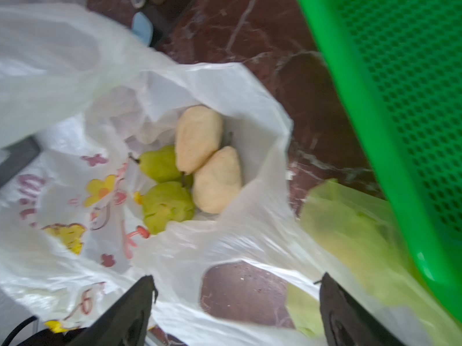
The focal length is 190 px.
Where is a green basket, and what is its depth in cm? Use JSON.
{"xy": [422, 59], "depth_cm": 20.0}
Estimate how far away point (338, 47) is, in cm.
15.3
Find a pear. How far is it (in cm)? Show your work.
Pixel: (218, 179)
Endpoints: (195, 204), (239, 161)
Size in the image = sqrt((239 - 195)^2 + (204 - 161)^2) = 62 px
True size ≈ 8.0 cm
Depth = focal length * true size / size in the image = 190 * 8.0 / 62 = 24.5 cm
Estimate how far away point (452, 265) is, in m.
0.130
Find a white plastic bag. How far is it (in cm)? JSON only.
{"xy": [74, 186], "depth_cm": 17.9}
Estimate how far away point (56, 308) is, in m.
0.146
